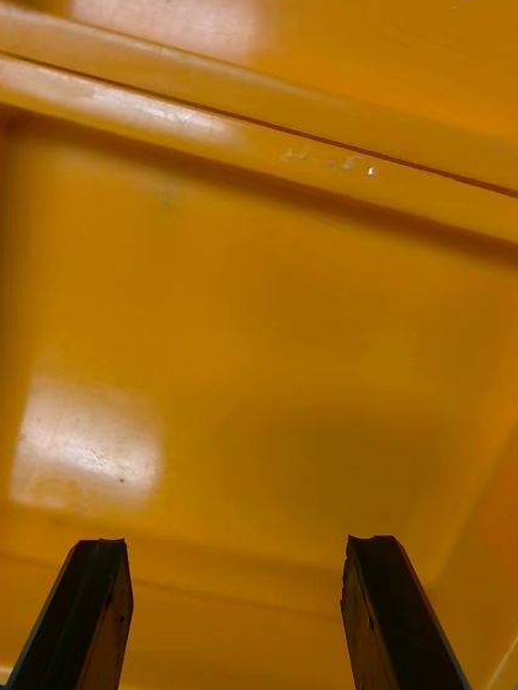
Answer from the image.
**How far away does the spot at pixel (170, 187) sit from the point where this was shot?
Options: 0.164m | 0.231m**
0.231m

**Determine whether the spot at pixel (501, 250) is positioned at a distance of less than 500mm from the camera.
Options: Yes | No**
Yes

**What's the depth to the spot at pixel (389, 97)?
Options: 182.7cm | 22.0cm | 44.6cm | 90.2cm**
22.0cm

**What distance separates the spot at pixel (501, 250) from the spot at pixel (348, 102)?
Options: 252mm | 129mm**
129mm

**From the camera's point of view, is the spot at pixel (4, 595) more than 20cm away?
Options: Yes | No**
Yes

